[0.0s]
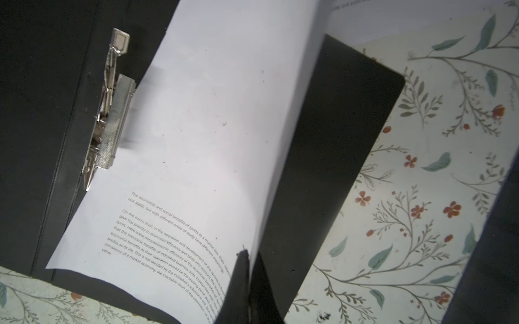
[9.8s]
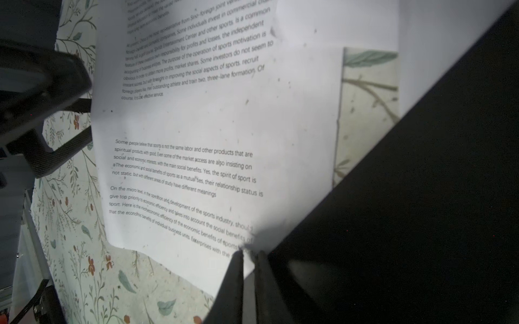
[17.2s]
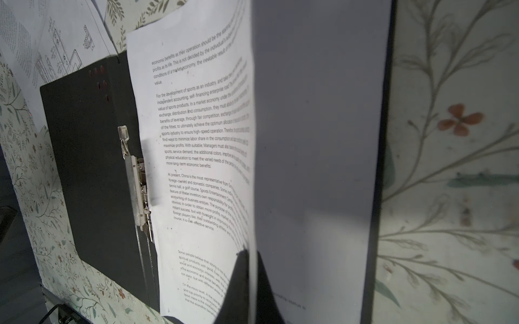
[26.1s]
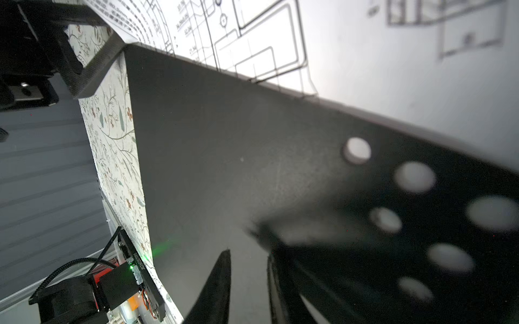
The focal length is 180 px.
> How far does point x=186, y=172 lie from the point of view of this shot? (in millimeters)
133 mm
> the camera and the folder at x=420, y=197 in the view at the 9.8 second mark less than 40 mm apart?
No
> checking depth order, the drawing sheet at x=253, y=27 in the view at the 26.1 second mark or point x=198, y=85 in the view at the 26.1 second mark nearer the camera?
The drawing sheet at x=253, y=27 in the view at the 26.1 second mark
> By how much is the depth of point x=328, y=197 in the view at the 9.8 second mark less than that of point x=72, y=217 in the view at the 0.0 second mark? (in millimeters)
90 mm
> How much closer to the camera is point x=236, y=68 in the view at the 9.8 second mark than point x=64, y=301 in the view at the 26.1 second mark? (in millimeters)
187 mm
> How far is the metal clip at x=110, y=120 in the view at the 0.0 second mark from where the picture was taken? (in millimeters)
135 mm
